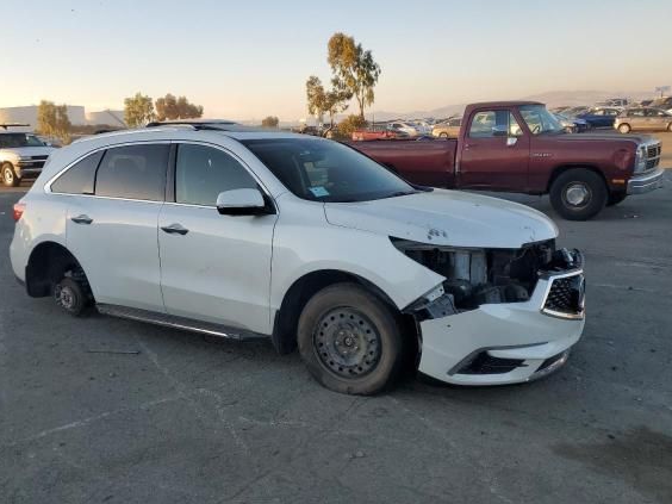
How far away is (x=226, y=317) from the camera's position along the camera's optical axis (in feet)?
15.1

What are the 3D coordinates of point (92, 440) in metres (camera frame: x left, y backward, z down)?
(1.41, -3.67, 1.09)

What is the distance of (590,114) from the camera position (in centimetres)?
4544

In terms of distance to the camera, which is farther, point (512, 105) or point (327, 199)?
point (512, 105)

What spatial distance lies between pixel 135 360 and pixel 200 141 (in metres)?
1.77

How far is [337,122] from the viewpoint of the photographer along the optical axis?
168ft

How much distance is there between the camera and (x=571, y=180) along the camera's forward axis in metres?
11.1

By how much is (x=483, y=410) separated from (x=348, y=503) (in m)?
1.31

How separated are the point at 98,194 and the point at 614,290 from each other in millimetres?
5110

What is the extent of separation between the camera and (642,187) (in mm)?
10604

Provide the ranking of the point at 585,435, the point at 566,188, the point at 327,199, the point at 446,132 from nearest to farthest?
the point at 585,435
the point at 327,199
the point at 566,188
the point at 446,132

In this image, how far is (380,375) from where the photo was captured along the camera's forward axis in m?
4.05

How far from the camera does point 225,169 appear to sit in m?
4.71

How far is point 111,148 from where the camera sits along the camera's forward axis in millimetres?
5467

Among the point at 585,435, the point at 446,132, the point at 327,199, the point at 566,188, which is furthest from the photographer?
the point at 446,132

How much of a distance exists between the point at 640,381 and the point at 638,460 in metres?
1.12

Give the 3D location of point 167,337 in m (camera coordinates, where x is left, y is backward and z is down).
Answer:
(1.44, -5.45, 0.73)

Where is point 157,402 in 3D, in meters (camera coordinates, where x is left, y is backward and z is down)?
(1.17, -4.19, 0.99)

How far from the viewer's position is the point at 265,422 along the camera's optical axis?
3876 millimetres

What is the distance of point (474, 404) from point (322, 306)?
1.15 m

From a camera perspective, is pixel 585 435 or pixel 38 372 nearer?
pixel 585 435

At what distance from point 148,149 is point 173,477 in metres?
2.81

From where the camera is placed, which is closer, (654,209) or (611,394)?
(611,394)
